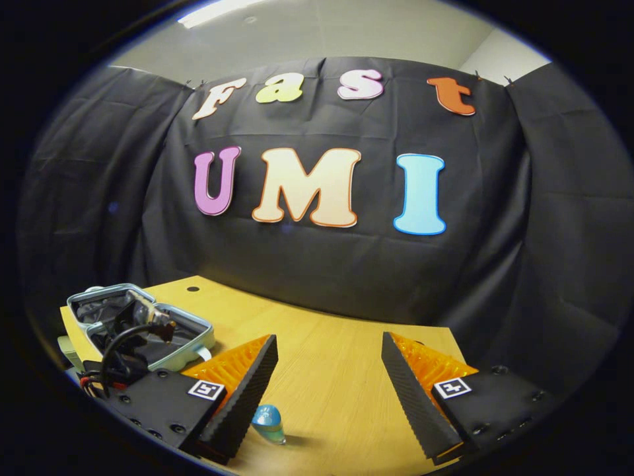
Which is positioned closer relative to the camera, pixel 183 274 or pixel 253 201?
pixel 253 201

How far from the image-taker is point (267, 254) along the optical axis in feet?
2.475

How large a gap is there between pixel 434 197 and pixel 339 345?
603 millimetres

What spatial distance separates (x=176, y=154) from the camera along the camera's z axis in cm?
85.9

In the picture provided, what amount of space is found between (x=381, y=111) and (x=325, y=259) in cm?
67.0

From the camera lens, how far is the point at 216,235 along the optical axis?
806 mm

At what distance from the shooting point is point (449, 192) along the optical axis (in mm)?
591

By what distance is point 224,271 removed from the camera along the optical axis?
0.836m

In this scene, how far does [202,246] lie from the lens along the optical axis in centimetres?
84.0

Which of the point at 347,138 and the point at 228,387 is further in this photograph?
the point at 347,138

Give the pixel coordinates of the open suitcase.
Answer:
[140,324]

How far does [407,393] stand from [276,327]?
599mm

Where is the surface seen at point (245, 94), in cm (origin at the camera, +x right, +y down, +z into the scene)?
(-37.8, -81.7, 78.1)

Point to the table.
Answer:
[331,344]

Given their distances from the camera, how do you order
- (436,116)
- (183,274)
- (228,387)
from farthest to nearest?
(183,274) > (436,116) > (228,387)

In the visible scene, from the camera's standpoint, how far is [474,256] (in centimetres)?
58.5

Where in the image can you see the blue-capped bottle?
(269, 423)

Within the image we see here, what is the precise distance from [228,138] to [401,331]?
1.108 metres

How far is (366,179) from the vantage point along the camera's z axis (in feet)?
2.172

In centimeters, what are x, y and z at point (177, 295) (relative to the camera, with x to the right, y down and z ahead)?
(-55.9, 25.0, 68.2)
